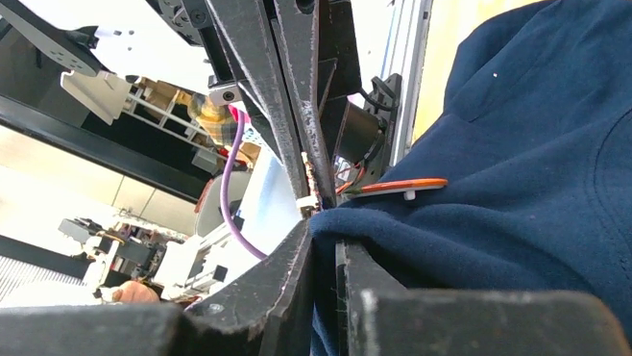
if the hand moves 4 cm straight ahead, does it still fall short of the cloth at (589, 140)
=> yep
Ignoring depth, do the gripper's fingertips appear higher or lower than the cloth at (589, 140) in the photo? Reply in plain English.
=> In the photo, the gripper's fingertips appear lower than the cloth at (589, 140).
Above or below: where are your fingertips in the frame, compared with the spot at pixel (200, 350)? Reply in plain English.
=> The fingertips appear above the spot at pixel (200, 350) in the frame.
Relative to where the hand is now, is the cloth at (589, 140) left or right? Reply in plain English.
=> In this image, the cloth at (589, 140) sits on the gripper's right.
